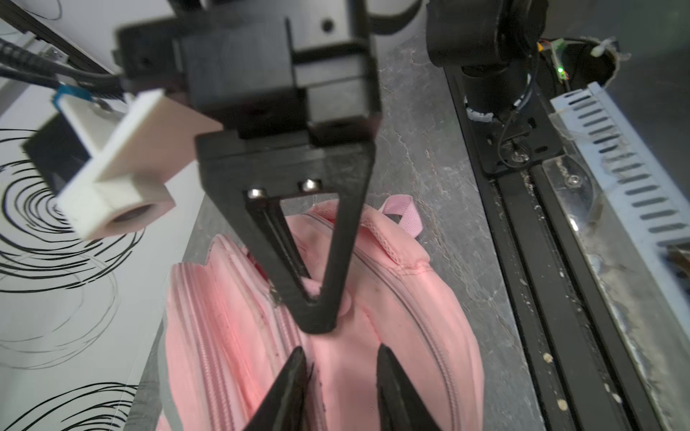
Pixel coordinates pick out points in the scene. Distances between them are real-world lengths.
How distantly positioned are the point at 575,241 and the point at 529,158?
0.089 m

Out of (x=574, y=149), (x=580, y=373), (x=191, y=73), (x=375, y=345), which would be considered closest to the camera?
(x=191, y=73)

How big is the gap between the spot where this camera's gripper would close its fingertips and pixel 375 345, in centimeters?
3.0

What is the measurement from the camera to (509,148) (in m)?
0.268

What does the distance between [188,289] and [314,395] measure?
8.0 cm

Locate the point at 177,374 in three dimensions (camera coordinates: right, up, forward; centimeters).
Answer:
(-7.2, -6.3, 10.5)

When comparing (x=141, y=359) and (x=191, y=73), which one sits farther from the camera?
(x=141, y=359)

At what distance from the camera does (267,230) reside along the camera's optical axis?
0.333 ft

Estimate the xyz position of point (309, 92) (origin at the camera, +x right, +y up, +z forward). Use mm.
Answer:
(-9, 31, 62)

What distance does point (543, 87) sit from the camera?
11.21 inches

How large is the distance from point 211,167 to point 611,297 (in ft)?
0.933

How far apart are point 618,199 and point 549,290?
0.308 ft

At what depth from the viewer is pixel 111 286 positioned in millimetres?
554

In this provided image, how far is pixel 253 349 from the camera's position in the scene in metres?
0.110

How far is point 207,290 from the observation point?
12.8 centimetres

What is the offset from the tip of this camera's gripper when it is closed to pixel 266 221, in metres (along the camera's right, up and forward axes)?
(-0.032, 0.050, 0.009)

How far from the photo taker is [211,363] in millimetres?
105

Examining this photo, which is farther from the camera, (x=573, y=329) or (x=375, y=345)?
(x=573, y=329)

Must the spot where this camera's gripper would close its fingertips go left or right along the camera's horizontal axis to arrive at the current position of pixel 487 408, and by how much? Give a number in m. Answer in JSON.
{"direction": "right", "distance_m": 0.123}

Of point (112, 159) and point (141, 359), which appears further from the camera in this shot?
point (141, 359)

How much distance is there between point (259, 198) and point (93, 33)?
0.799 meters

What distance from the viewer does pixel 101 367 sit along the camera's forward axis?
0.512 metres

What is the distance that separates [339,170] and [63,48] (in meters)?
0.871

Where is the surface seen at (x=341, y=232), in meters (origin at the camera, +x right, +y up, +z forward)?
(0.000, -0.005, 0.097)

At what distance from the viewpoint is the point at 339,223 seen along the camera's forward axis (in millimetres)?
96

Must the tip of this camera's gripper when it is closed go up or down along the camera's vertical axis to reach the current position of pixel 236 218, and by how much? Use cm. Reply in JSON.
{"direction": "up", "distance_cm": 5.1}

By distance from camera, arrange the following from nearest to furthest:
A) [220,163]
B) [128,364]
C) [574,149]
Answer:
[220,163] < [574,149] < [128,364]
